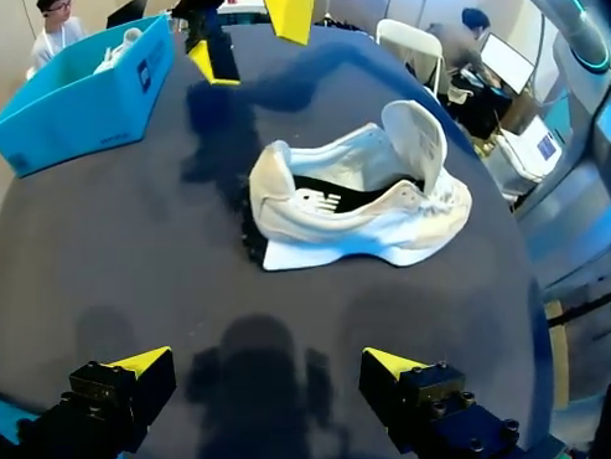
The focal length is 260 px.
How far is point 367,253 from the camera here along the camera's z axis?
0.295 m

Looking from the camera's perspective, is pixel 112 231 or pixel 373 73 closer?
pixel 112 231

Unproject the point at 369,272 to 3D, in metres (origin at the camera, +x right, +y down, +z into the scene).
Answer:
(0.073, 0.046, 0.284)

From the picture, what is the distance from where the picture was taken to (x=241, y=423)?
18.5cm

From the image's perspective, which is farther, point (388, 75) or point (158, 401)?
point (388, 75)

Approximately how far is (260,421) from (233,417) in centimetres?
2.6

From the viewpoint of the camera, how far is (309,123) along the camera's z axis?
40.2 centimetres

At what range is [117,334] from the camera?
0.201 meters

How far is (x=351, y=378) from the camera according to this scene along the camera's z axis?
0.733ft

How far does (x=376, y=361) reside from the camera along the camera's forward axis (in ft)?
0.310

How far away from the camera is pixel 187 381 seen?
0.642 feet

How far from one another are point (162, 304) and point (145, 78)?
37.5 centimetres

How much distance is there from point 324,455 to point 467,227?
0.357 metres

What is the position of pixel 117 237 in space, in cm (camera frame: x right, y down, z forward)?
(-22.3, 0.5, 25.4)

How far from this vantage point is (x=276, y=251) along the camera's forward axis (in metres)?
0.249

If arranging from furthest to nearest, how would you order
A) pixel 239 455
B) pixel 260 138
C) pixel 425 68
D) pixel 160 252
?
pixel 425 68, pixel 260 138, pixel 160 252, pixel 239 455

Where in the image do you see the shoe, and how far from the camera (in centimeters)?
(360, 197), 28.3 centimeters

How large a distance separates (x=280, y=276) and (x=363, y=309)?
94mm
